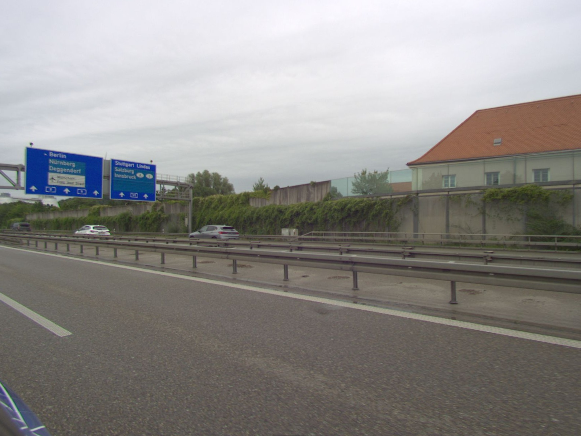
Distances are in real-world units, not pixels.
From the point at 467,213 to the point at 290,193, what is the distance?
824 inches

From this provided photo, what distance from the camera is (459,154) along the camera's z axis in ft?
99.3

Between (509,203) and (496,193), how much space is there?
1.04m

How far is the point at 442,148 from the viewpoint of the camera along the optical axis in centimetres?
3218

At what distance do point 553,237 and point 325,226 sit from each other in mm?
18996

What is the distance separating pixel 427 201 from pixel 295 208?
15.2 metres

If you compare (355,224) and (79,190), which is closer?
(355,224)

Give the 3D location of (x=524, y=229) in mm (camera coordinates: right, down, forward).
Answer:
(14985, 680, 23017)

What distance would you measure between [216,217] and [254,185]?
777 centimetres

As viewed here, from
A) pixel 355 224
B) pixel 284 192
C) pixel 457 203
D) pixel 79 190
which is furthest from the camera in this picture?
pixel 79 190

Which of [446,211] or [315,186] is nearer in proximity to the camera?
[446,211]

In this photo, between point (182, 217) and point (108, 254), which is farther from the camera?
point (182, 217)

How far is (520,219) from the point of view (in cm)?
2339

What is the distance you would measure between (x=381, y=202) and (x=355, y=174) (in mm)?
15432

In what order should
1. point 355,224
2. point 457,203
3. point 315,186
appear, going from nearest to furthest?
point 457,203
point 355,224
point 315,186

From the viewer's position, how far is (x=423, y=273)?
20.5ft

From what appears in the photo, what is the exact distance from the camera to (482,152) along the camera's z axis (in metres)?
29.6

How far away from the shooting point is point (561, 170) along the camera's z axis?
25.8 m

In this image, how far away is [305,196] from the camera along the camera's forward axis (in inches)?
1565

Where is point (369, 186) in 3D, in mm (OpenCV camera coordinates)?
(9406, -3572, 42716)

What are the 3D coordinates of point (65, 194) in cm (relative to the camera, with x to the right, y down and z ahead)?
(-2935, -295, 4771)

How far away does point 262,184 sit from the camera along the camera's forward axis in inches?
2145

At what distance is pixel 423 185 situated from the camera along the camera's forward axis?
103 ft
